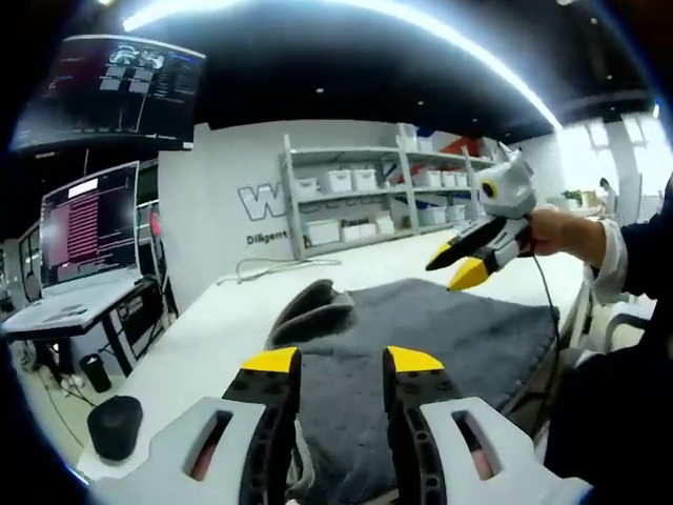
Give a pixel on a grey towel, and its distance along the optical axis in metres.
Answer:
[442,326], 0.254 metres

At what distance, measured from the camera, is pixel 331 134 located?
9.995ft

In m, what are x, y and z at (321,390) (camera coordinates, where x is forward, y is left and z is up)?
(0.174, 0.017, -0.127)

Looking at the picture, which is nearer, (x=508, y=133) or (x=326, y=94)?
(x=326, y=94)

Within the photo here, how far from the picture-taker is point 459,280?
0.218 metres

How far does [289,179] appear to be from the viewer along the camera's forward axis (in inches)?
86.99

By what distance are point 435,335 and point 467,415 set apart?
21.0 cm

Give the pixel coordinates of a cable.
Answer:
(252, 270)

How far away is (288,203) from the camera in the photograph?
2848 mm

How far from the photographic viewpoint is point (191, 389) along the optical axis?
0.606ft

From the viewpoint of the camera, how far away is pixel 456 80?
2144mm

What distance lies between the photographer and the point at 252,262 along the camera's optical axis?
2.719m

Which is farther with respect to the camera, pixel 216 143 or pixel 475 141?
pixel 475 141

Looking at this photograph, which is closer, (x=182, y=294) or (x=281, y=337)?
(x=281, y=337)

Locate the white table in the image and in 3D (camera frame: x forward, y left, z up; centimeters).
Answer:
(200, 337), at (33.9, 26.3, -16.2)

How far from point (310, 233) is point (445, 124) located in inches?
134.49

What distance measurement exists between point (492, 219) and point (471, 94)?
12.381 feet

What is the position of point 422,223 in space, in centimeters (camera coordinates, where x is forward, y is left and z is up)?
(335.7, -129.7, 43.4)

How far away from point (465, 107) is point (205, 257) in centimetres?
461.2

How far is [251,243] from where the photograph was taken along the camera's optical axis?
271.3cm
